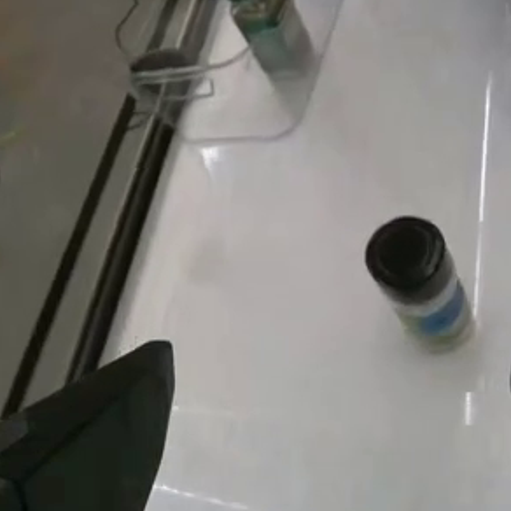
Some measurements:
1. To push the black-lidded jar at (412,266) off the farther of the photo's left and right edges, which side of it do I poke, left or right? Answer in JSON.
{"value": "right"}
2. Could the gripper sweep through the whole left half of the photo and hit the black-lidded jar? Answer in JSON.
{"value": "no"}
